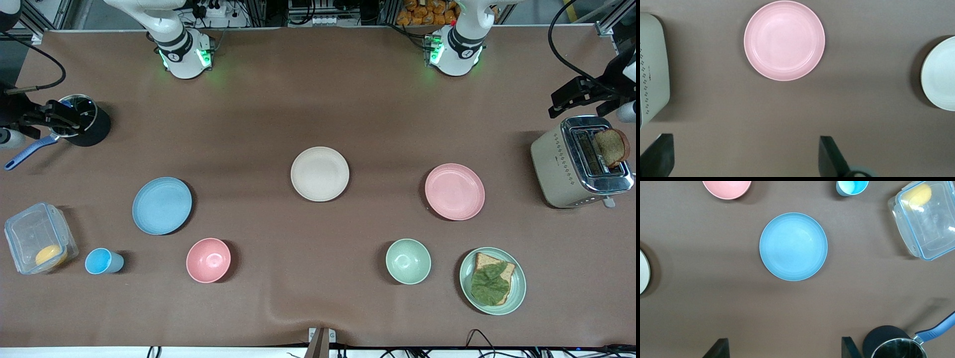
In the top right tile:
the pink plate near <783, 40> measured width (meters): 0.202
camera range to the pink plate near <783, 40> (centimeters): 62.9
